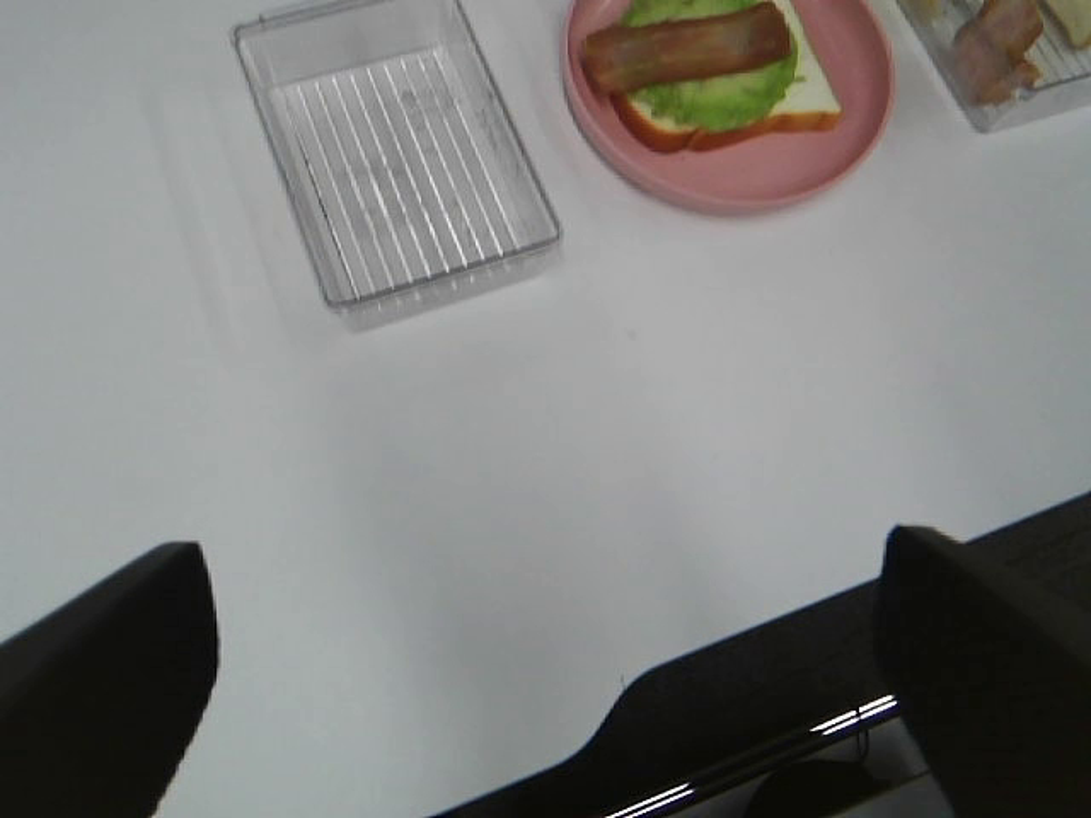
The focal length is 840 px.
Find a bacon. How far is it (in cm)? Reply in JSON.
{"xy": [626, 58], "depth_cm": 51.1}
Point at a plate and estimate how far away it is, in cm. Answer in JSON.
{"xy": [767, 171], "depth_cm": 52.9}
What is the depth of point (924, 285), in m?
0.518
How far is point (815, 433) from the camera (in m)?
0.480
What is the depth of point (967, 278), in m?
0.522
